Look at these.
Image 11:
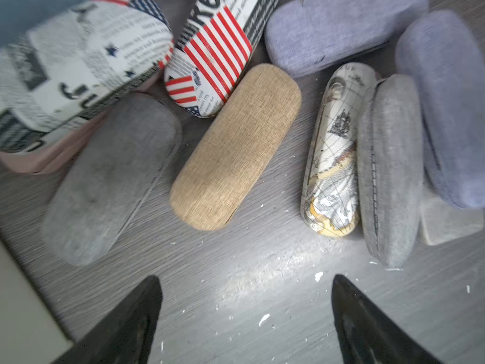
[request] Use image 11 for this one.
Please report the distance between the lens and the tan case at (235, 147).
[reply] Roughly 177 millimeters.
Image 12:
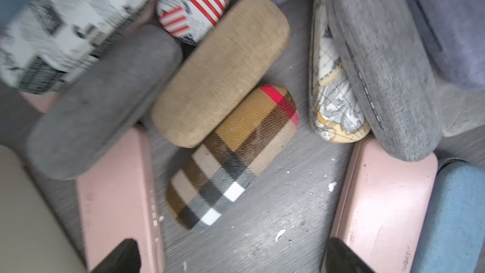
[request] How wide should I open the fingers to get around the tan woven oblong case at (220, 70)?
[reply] Roughly 62 millimeters.
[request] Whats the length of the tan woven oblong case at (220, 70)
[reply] Roughly 153 millimeters.
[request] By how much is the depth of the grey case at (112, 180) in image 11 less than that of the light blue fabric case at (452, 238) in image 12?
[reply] 61 millimeters.
